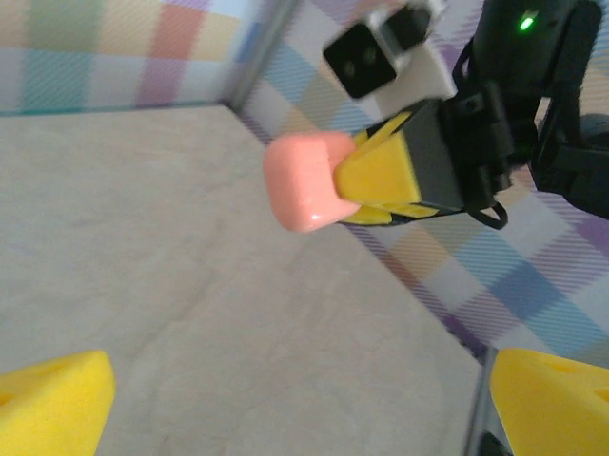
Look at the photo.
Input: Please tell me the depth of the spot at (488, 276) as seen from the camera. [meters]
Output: 0.686m.
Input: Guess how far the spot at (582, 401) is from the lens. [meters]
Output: 0.067m.
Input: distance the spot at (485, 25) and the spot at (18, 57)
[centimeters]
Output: 50.6cm.
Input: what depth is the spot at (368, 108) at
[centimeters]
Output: 70.9cm.
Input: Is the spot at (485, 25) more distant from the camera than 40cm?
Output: Nope.
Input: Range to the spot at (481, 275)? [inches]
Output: 27.2in.
